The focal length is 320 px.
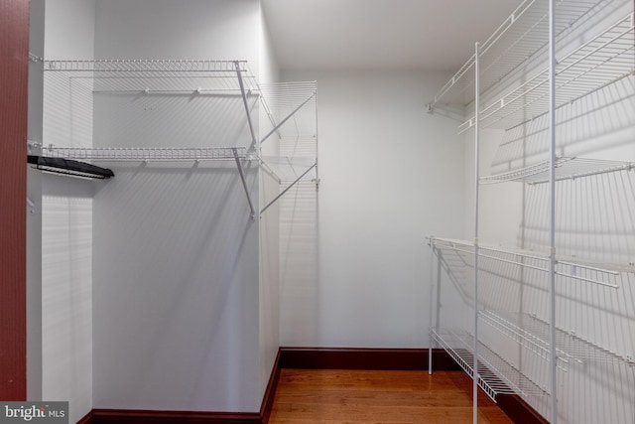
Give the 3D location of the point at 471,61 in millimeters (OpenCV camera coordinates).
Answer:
(895, -875, 1839)

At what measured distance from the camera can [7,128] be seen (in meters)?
0.52

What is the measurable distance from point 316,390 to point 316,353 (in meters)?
0.33

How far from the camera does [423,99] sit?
2.42 m

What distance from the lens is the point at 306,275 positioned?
2.41m

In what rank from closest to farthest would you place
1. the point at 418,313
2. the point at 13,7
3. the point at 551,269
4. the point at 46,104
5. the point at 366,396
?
the point at 13,7 → the point at 551,269 → the point at 46,104 → the point at 366,396 → the point at 418,313

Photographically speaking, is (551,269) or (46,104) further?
(46,104)

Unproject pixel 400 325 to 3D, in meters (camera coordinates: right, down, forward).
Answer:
(0.63, 0.85, 2.39)

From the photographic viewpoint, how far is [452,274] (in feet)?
7.84

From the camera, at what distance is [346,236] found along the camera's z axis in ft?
7.93

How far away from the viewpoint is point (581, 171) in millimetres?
1331

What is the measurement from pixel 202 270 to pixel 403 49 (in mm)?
1883

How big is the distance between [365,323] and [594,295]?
1.43 m

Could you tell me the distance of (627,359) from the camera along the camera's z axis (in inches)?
44.4

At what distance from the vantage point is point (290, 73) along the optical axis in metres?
2.43

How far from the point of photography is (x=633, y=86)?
113 centimetres

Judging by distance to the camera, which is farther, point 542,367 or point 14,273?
point 542,367

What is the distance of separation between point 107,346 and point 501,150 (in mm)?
2491

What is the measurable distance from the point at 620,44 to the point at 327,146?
5.37 ft

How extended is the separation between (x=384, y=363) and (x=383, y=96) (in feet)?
6.61

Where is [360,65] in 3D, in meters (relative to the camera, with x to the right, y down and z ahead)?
(0.32, -1.09, 2.35)

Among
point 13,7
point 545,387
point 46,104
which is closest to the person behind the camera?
point 13,7

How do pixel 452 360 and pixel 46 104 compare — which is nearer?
pixel 46 104
